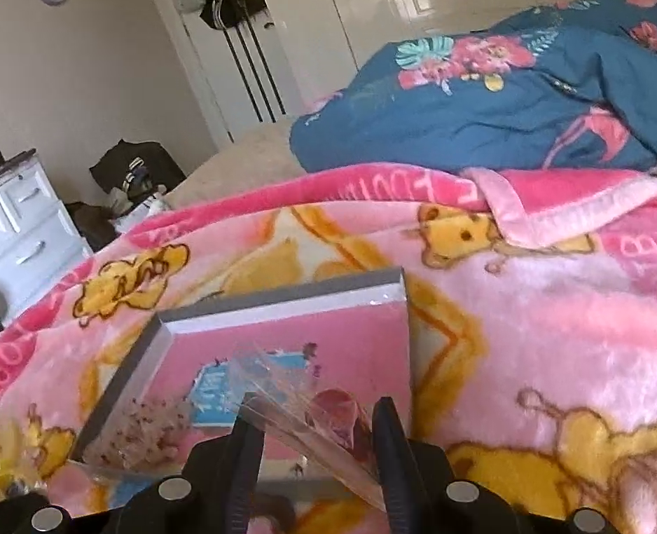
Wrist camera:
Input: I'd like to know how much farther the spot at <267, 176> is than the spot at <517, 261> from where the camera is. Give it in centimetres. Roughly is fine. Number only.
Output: 64
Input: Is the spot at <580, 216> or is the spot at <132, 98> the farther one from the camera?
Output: spot at <132, 98>
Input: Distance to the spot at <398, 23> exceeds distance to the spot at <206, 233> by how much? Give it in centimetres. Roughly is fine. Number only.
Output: 158
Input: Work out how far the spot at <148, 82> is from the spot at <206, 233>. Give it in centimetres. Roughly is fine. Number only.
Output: 262
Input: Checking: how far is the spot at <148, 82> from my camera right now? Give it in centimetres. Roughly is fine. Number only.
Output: 272
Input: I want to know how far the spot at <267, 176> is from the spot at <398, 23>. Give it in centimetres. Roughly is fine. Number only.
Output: 187
